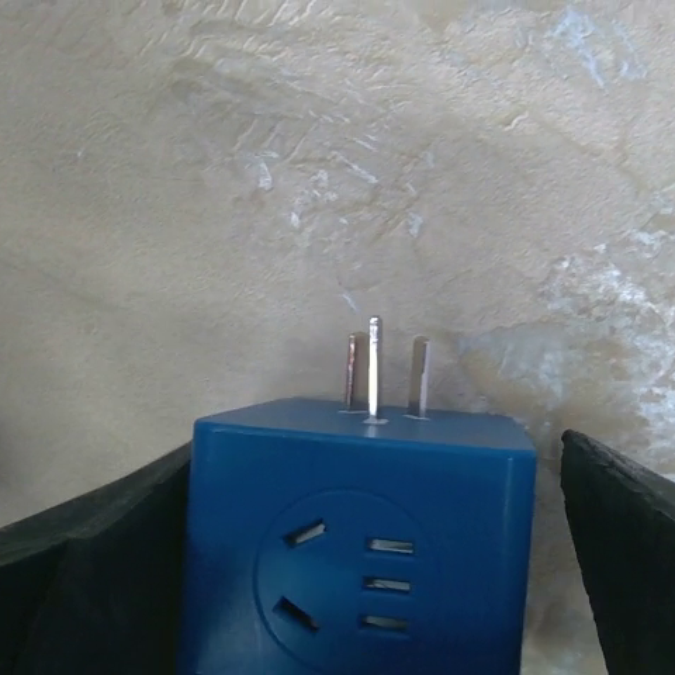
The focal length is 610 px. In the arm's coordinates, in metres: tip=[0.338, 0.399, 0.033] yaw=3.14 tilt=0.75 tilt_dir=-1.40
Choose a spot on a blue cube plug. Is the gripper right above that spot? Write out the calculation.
Blue cube plug: at (362, 502)
Spot straight below the gripper: (392, 453)
Error right in the picture: about 0.004 m
Error up in the picture: about 0.004 m
Picture right, in the arm's axes = (cos(yaw), sin(yaw)) = (cos(3.14), sin(3.14)) = (-1.000, 0.002)
Picture up, in the arm's axes = (-sin(yaw), cos(yaw)) = (-0.002, -1.000)
Move = error right * picture right + error up * picture up = 0.004 * (-1.000, 0.002) + 0.004 * (-0.002, -1.000) = (-0.004, -0.004) m
Goal = tip + move = (0.338, 0.399) + (-0.004, -0.004) = (0.334, 0.395) m
Length of the move = sqrt((-0.004)^2 + (-0.004)^2) = 0.006 m
Lined up (within 0.02 m)? 0.006 < 0.02, so yes
